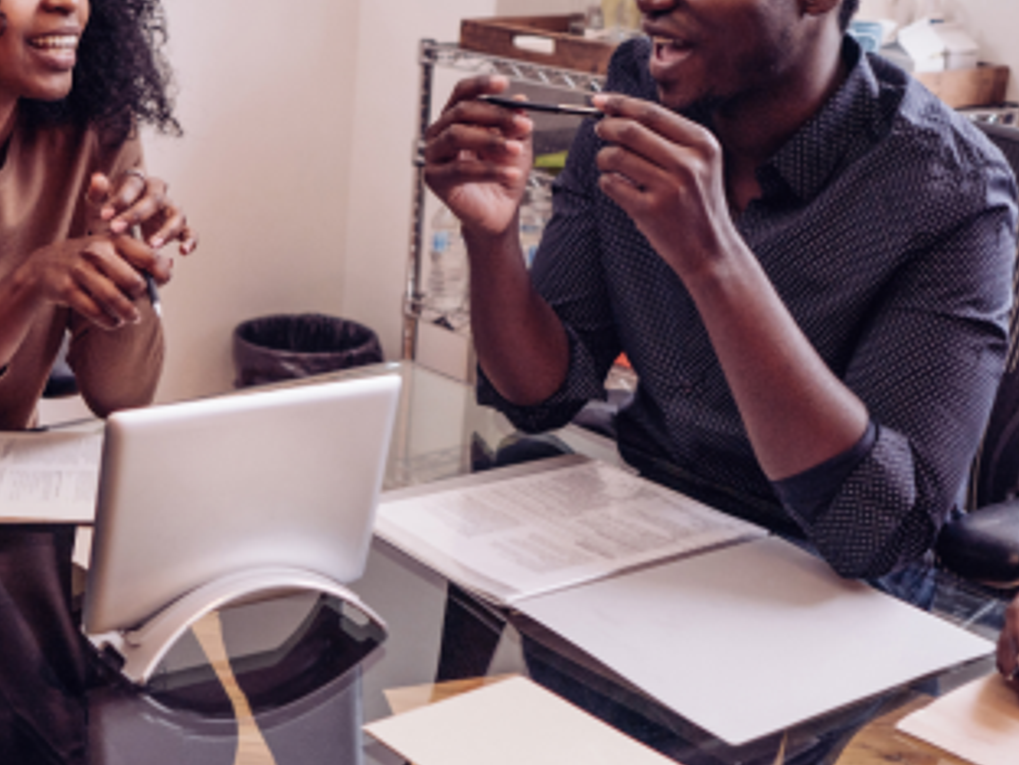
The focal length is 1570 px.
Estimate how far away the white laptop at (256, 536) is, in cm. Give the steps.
Edges: (93, 524), (374, 524)
Physical size ~ 21.4 cm
Size in pixels = 374 - 93 = 281 px
Distance from the camera = focal length * physical size / size in pixels = 1570 * 21.4 / 281 = 119.6 cm
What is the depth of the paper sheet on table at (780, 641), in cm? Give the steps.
Edges: (514, 605), (990, 649)
Physical size ~ 37.3 cm
Size in pixels = sqrt((990 - 514)**2 + (649 - 605)**2) = 478 px
Distance from the camera = focal length * physical size / size in pixels = 1570 * 37.3 / 478 = 122.5 cm
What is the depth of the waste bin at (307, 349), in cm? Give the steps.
Edges: (232, 356), (375, 333)
Physical size ~ 33.4 cm
Size in pixels = sqrt((375 - 232)**2 + (356 - 333)**2) = 145 px
Distance from the camera = focal length * physical size / size in pixels = 1570 * 33.4 / 145 = 361.6 cm
